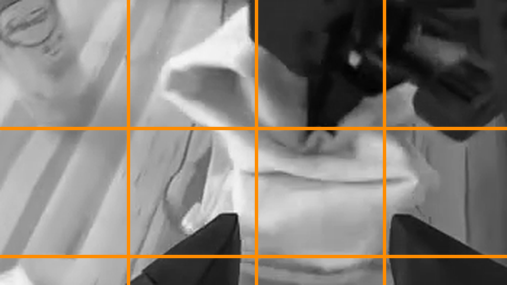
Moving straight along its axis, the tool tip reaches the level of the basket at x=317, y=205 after 17.0 centimetres.
